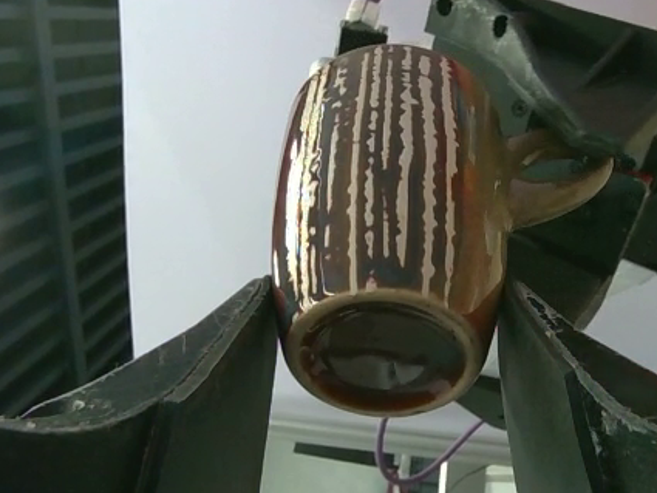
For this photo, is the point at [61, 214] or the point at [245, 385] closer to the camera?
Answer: the point at [245, 385]
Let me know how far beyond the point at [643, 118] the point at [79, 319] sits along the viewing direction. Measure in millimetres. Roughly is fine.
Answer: 3074 millimeters
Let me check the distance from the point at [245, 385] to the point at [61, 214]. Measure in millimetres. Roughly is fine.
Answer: 3042 millimeters
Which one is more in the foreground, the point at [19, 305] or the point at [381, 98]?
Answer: the point at [381, 98]
